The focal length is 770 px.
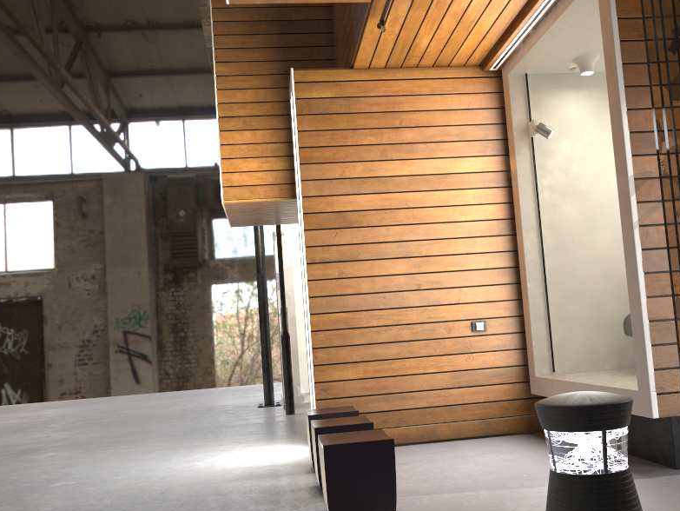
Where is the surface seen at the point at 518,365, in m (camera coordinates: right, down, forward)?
(1.46, 0.90, 6.19)

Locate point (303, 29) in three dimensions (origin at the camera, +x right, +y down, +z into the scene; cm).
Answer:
(-35, -220, 755)

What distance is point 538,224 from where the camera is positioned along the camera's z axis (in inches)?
241

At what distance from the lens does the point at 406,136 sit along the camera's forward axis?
630cm

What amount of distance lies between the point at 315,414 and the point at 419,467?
78 cm

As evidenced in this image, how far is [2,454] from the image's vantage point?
7.59 metres

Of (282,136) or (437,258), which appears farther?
(282,136)

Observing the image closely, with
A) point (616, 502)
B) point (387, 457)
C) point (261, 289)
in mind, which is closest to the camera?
point (616, 502)

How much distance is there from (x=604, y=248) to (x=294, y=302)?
16.1 ft

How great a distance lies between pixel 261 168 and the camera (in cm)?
736

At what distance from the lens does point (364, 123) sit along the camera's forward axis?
628cm

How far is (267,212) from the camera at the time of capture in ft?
26.3

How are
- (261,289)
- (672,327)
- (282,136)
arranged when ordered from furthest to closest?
1. (261,289)
2. (282,136)
3. (672,327)

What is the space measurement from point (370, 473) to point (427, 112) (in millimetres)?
3528

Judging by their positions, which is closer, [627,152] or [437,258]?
[627,152]

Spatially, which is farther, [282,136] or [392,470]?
[282,136]

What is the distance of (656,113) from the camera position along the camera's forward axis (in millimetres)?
1952

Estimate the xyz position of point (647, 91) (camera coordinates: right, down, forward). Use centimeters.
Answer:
(176, -94, 433)

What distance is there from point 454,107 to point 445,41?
0.68 m

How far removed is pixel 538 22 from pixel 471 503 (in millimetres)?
3367

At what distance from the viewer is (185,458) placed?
250 inches

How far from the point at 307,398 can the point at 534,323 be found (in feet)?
15.5

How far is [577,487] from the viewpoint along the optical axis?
2.01 m
